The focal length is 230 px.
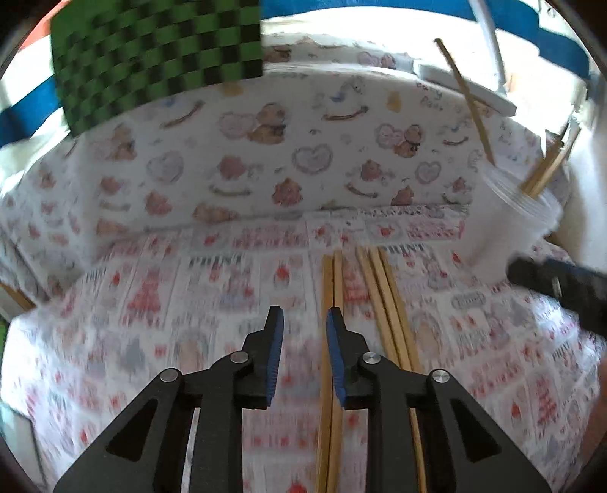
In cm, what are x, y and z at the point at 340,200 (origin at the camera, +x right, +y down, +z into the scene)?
(4.0, -5.7, 24.1)

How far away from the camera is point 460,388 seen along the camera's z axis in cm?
5.6

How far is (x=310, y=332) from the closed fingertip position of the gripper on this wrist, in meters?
0.039

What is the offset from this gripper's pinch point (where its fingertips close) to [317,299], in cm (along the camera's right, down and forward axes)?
(1.2, 0.1, 5.0)

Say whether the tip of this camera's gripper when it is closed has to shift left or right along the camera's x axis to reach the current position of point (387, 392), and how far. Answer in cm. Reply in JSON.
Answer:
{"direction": "right", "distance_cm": 2.7}

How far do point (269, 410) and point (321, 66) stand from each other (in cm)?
26.8

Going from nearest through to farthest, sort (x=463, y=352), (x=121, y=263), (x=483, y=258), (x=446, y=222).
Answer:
(x=463, y=352)
(x=483, y=258)
(x=121, y=263)
(x=446, y=222)

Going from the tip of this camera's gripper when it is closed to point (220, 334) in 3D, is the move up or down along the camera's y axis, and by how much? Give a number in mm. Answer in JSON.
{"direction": "down", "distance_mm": 26}

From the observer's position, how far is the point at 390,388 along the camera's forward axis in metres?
0.063

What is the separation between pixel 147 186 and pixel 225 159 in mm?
85

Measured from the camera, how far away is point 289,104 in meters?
0.157

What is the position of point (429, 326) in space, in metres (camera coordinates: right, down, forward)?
(0.102, 0.058, 0.160)

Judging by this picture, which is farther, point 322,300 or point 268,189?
point 268,189

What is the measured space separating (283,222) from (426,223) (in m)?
0.162

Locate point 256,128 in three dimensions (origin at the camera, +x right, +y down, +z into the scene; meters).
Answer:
(-0.037, -0.102, 0.168)

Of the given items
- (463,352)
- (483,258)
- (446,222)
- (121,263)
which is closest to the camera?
(463,352)

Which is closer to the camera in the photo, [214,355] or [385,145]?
[214,355]

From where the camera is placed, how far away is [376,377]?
0.069m

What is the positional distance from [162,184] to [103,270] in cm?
12.9

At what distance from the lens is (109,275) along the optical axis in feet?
0.626

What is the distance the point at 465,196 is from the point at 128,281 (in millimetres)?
419

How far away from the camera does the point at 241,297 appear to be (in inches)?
7.14

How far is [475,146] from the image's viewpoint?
7.74 inches

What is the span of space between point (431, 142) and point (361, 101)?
0.299ft

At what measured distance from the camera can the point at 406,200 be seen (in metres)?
0.252

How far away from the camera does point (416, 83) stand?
0.148 m

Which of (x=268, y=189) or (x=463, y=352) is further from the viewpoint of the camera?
(x=268, y=189)
